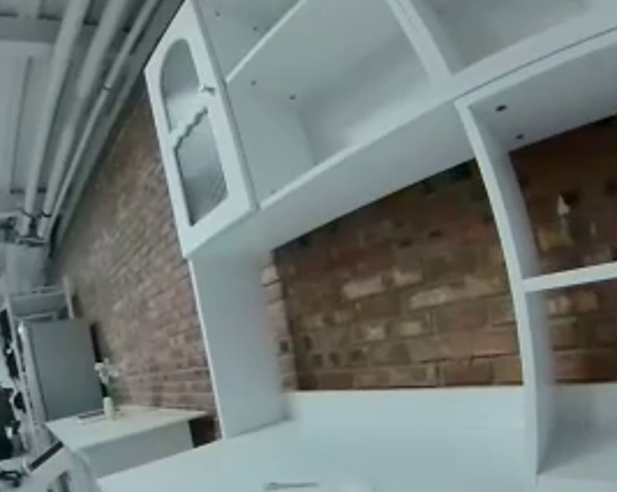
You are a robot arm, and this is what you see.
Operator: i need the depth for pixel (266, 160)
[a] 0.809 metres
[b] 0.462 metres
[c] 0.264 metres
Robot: [a]
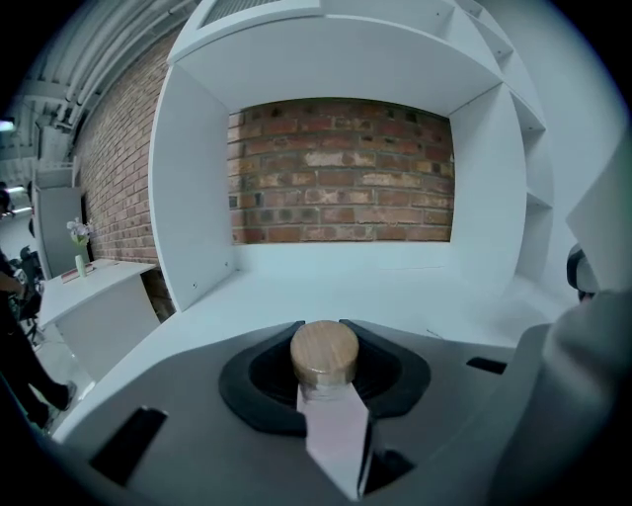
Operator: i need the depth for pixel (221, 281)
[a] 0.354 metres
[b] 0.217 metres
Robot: [a]
